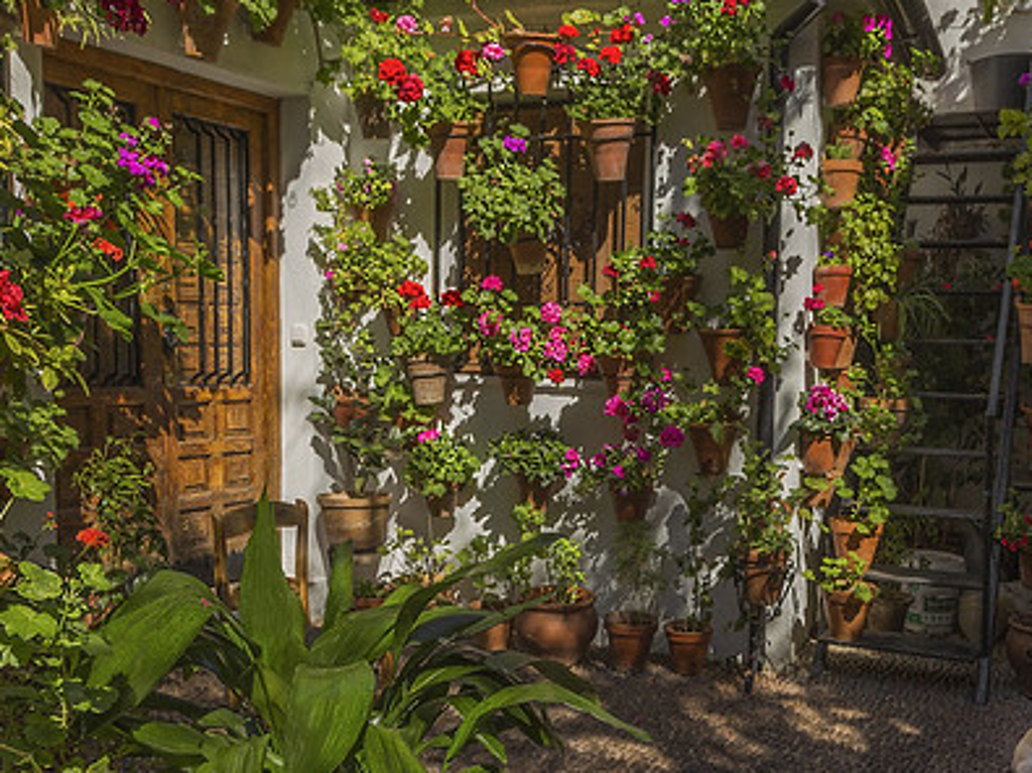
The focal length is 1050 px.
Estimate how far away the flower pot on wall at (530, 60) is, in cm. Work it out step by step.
Endpoints: (530, 32), (530, 99)
Actual size ≈ 31.2 cm
Size in the image = 99 - 32 = 67 px
Distance from the camera = focal length · actual size / size in the image = 1050 · 31.2 / 67 = 489.0 cm
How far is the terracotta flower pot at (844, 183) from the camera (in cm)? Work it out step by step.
Endpoints: (837, 158), (837, 208)
Actual size ≈ 23.0 cm
Size in the image = 208 - 158 = 50 px
Distance from the camera = focal length · actual size / size in the image = 1050 · 23.0 / 50 = 483.0 cm
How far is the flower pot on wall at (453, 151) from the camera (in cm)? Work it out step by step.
Endpoints: (458, 122), (441, 181)
Actual size ≈ 30.2 cm
Size in the image = √((458 - 441)² + (181 - 122)²) = 61 px
Distance from the camera = focal length · actual size / size in the image = 1050 · 30.2 / 61 = 519.8 cm
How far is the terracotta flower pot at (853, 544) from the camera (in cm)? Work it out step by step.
Endpoints: (829, 528), (880, 541)
Actual size ≈ 25.0 cm
Size in the image = √((880 - 829)² + (541 - 528)²) = 53 px
Distance from the camera = focal length · actual size / size in the image = 1050 · 25.0 / 53 = 495.3 cm
